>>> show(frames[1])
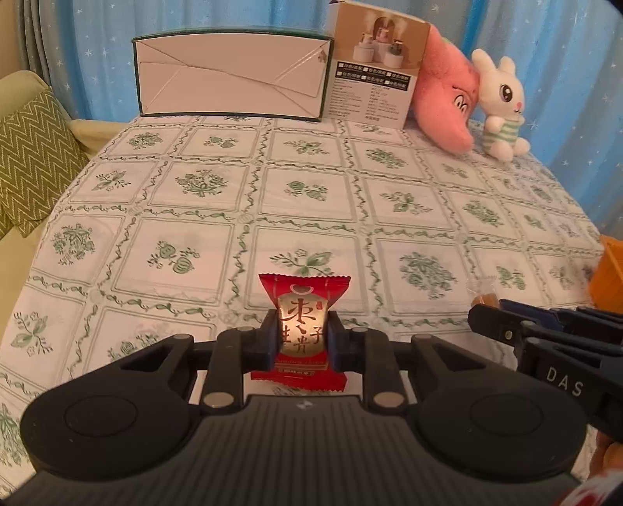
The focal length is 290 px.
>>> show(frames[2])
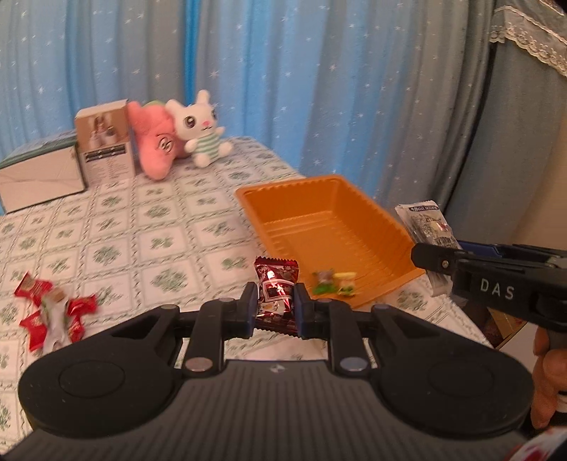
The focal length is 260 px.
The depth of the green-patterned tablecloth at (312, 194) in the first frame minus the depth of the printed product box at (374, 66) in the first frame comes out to -7 cm.
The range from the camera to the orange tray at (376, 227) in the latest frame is 41 cm.
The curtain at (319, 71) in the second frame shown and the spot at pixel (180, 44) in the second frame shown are 47 cm apart.
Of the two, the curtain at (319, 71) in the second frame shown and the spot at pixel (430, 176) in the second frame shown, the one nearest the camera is the curtain at (319, 71) in the second frame shown.
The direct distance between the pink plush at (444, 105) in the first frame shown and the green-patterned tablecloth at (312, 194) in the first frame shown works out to 28 cm.
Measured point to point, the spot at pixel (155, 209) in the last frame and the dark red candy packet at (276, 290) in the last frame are 41 cm apart.
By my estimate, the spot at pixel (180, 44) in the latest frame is 60 cm from the camera.
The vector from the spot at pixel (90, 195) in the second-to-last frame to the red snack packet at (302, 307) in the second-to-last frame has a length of 25 cm.
